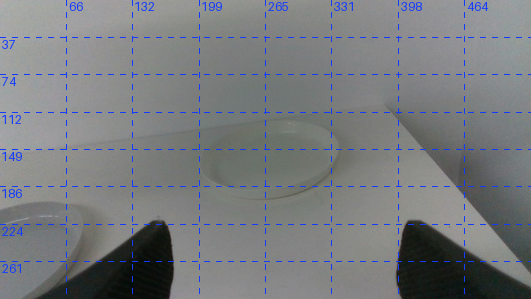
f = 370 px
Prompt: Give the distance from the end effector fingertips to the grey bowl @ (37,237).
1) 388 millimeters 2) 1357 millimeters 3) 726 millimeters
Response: 1) 388 millimeters

